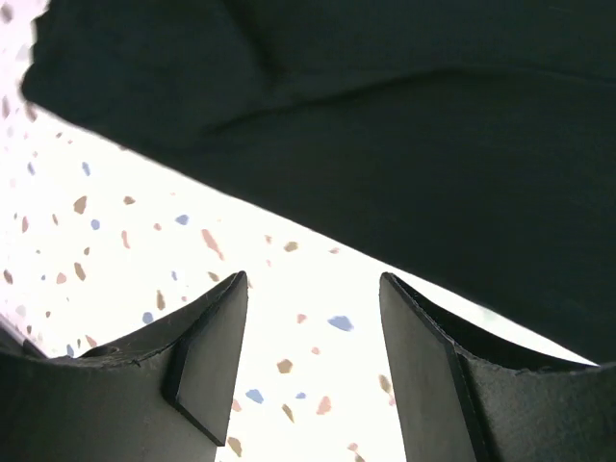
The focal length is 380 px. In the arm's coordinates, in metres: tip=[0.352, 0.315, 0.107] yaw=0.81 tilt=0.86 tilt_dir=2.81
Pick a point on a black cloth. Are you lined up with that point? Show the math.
Black cloth: at (437, 135)
Spot straight below the gripper: (378, 251)
Gap right in the picture ≈ 0.033 m
Gap up in the picture ≈ 0.067 m
Picture right, in the arm's axes = (cos(yaw), sin(yaw)) = (cos(0.81), sin(0.81)) = (0.689, 0.724)
Picture up, in the arm's axes = (-sin(yaw), cos(yaw)) = (-0.724, 0.689)
Move = gap right · picture right + gap up · picture up = 0.033 · (0.689, 0.724) + 0.067 · (-0.724, 0.689) = (-0.026, 0.070) m
New position = tip + move = (0.352, 0.315) + (-0.026, 0.070) = (0.326, 0.385) m
Distance to move = √((-0.026)² + 0.070²) = 0.075 m
Lined up (within 0.02 m)? 0.075 ≥ 0.02, so no
